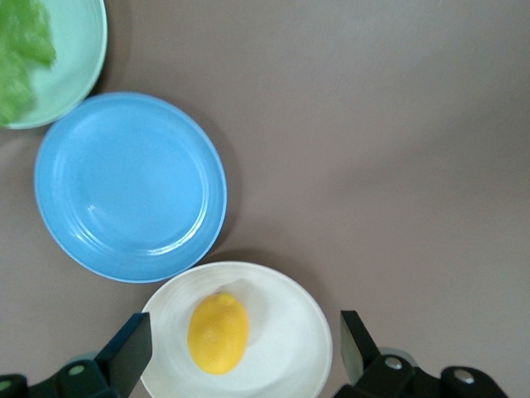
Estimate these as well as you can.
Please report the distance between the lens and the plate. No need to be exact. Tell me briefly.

I'd say 370 millimetres.

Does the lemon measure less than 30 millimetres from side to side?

Nope.

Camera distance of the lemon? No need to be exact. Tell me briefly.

311 millimetres.

